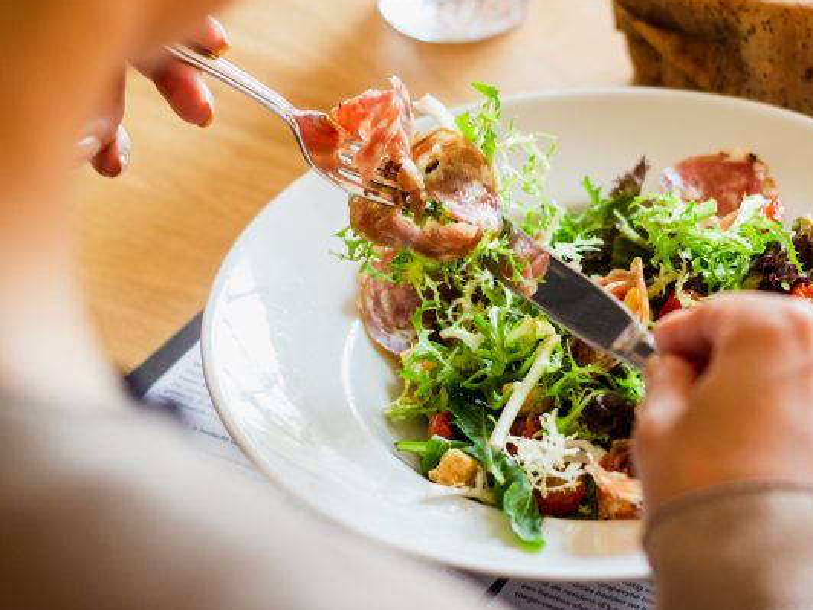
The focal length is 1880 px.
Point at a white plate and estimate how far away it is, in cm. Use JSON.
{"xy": [350, 382], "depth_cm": 69.9}
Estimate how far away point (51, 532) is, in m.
0.395
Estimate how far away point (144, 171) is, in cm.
86.7
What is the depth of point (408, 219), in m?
0.673
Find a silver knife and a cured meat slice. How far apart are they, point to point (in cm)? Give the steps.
Silver knife: pixel (578, 303), depth ≈ 66.2 cm
Cured meat slice: pixel (451, 194), depth ≈ 68.0 cm
Offset in the image plane ≈ 6.0 cm
Depth offset = 68.0 - 66.2 = 1.8 cm
Total distance = √(offset in the image plane² + depth offset²) = √(6.0² + 1.8²) = 6.3 cm
